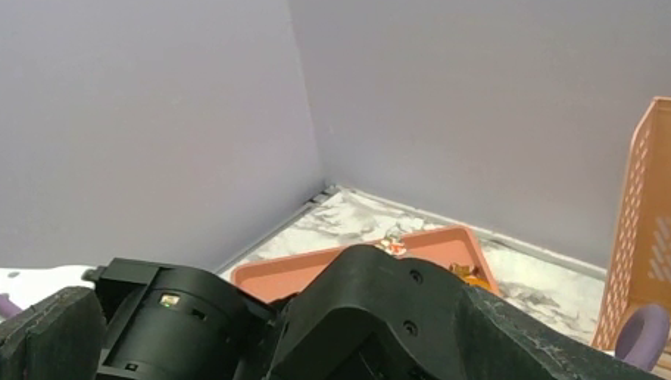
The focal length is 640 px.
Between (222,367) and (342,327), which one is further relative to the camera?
(222,367)

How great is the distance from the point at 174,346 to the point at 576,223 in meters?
0.710

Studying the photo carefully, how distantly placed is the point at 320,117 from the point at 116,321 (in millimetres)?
855

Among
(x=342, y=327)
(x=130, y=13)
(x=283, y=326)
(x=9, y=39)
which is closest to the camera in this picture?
(x=342, y=327)

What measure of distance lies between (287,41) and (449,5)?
308 mm

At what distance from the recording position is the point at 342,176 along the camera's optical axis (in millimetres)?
1130

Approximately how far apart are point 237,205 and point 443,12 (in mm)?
440

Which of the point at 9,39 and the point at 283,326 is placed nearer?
the point at 283,326

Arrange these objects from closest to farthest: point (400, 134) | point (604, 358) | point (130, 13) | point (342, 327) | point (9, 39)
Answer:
point (604, 358) < point (342, 327) < point (9, 39) < point (130, 13) < point (400, 134)

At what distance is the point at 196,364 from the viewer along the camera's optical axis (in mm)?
249

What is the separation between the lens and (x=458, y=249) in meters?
0.900

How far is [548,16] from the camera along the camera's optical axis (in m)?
0.741

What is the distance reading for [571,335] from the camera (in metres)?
0.764

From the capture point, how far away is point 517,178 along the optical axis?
878 millimetres

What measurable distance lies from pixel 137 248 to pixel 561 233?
0.591m

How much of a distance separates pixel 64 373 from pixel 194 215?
0.871 metres

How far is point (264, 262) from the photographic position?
0.912 metres

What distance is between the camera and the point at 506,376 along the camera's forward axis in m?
0.112

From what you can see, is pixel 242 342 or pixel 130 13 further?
pixel 130 13

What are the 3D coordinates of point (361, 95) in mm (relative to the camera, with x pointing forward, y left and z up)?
(1002, -38, 146)

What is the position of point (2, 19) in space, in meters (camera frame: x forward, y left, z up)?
(0.705, 0.377, 0.192)

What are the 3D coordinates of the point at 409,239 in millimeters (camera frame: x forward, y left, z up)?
(915, -104, -71)

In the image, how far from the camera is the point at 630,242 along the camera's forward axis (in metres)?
0.686
